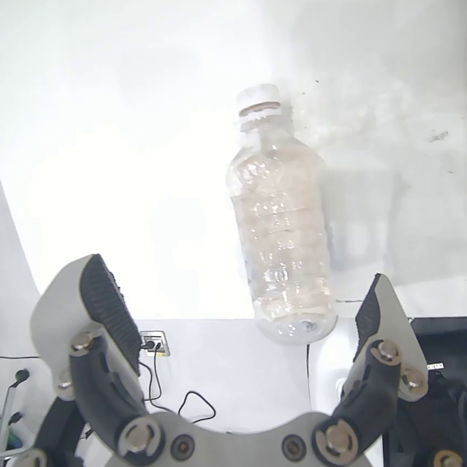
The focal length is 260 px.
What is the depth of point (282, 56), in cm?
18.9
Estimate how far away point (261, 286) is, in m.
0.196
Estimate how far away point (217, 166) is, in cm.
22.4
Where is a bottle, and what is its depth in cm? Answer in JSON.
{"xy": [280, 228], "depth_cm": 18.2}
